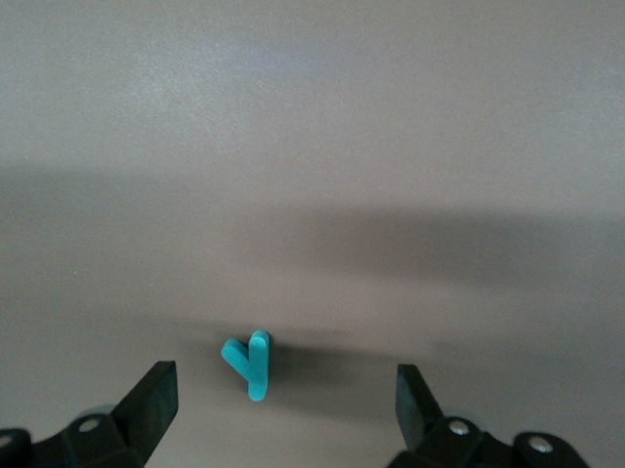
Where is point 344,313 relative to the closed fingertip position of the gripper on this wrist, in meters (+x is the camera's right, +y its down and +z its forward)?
(0.025, -0.022, 0.019)

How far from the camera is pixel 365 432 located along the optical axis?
194mm

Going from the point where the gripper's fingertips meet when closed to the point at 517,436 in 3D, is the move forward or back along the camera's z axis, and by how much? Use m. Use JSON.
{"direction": "back", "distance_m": 0.064}

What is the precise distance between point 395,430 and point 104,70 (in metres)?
0.225

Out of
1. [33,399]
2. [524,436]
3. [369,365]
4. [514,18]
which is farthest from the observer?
[33,399]

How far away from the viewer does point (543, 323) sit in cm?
17.5

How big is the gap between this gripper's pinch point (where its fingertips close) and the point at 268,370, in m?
0.032

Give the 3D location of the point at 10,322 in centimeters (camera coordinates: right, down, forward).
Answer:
(-16.5, 4.7, 20.3)

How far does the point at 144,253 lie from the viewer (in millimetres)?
187

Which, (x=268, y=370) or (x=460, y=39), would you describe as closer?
(x=460, y=39)

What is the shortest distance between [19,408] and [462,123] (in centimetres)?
27.8

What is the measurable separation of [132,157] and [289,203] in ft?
0.258

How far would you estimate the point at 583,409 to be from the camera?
18.1 cm

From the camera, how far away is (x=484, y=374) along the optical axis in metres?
0.182

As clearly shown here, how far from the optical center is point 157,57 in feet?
0.556

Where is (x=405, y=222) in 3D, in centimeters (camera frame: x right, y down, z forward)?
(4.1, -0.6, 17.2)

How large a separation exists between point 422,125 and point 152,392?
0.148 meters

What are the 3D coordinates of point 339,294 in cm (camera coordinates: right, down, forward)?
(1.2, 2.9, 18.1)

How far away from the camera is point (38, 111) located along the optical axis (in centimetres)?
18.0

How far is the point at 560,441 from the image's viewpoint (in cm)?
9.7

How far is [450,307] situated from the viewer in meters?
0.177

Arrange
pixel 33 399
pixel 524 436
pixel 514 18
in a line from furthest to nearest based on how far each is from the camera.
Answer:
pixel 33 399 → pixel 514 18 → pixel 524 436

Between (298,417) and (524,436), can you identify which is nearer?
(524,436)

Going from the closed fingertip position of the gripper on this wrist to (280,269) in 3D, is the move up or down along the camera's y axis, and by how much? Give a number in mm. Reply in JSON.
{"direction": "up", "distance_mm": 43}

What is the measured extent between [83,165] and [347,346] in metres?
0.156

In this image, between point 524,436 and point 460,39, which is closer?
point 524,436

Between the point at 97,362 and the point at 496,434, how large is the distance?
211mm
